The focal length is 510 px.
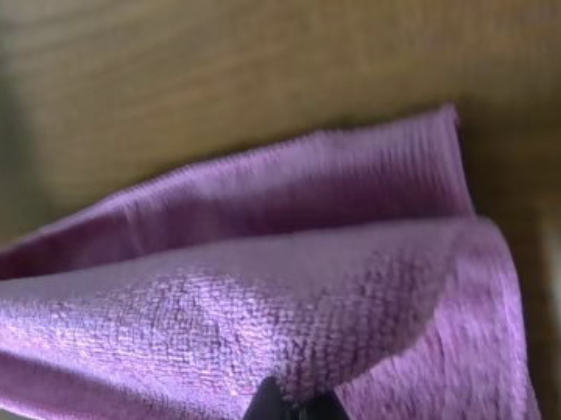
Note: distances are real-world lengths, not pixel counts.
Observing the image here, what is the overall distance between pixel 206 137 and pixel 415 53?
0.09 metres

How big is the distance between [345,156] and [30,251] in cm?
20.7

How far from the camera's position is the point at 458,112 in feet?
0.40

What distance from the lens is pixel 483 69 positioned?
0.383ft

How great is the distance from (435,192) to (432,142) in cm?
1.2

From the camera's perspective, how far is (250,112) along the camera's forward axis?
17.0 centimetres

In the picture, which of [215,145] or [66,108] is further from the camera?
[66,108]

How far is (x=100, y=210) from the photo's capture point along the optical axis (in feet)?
0.75

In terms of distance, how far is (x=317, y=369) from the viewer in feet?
0.28

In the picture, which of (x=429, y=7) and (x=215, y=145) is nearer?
(x=429, y=7)

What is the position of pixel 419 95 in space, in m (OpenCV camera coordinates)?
(0.035, -0.029, 0.128)

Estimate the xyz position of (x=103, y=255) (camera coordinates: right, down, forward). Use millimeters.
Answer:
(-81, 21, 233)

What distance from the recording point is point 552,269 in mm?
111

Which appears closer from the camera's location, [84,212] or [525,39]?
[525,39]

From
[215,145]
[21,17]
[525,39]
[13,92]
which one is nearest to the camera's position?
[525,39]

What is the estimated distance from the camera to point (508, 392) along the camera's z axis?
11.4 centimetres

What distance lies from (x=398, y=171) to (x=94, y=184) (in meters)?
0.17

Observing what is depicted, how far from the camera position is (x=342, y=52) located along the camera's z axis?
14.3 centimetres

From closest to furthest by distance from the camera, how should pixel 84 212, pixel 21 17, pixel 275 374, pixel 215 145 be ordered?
pixel 275 374 → pixel 215 145 → pixel 84 212 → pixel 21 17

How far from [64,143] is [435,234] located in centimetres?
21.4

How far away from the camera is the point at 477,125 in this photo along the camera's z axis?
0.12 meters

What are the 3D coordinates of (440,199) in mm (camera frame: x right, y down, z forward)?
(39, -2, 122)

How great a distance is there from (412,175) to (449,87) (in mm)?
23
